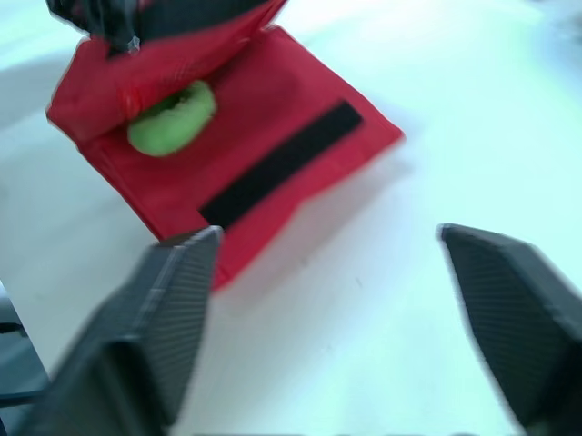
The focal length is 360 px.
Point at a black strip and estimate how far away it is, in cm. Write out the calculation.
Position in the image: (280, 164)
Edges: (270, 152), (290, 177)
Size in pixels = √((290 - 270)² + (177 - 152)²) = 32 px
Real size ≈ 2.1 cm
Depth = focal length × real size / size in pixels = 360 × 2.1 / 32 = 23.6 cm
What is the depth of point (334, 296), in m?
0.223
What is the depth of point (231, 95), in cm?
24.0
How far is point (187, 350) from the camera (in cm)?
7.3
